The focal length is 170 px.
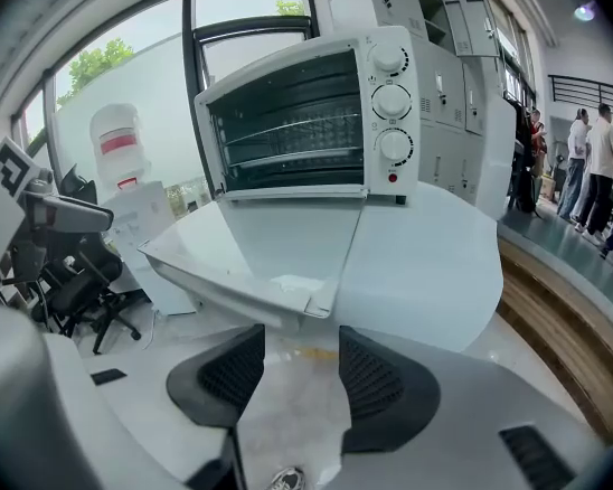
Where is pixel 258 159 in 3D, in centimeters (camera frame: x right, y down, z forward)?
(-10.1, -18.4, 33.2)

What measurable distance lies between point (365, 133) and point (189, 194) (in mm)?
1472

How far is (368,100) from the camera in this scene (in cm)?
18.0

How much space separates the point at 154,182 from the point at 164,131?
0.574 metres

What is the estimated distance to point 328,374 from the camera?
2.104 ft

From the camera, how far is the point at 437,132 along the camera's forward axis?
64.0 cm

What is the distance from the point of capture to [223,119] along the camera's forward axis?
31.9 cm

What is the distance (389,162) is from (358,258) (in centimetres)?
16.0

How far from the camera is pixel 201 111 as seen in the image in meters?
0.276

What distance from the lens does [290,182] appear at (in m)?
0.339

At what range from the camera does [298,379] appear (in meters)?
0.635

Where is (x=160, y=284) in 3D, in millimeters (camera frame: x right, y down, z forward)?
(-871, 240, 804)

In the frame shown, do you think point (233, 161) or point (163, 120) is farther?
point (163, 120)

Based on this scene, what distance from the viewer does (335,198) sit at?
301 millimetres

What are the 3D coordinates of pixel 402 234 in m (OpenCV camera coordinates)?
(0.097, -0.011, 0.159)

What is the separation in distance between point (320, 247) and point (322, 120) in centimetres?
23.3

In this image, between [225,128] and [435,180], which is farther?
[435,180]

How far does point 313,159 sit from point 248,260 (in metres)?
0.245

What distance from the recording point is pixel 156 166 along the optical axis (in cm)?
100.2

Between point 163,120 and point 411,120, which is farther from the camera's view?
point 163,120

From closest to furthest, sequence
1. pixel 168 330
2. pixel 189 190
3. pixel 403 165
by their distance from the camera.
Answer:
pixel 403 165 < pixel 168 330 < pixel 189 190

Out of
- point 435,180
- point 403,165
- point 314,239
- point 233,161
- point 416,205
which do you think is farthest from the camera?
point 435,180

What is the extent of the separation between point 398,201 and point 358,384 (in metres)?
0.263
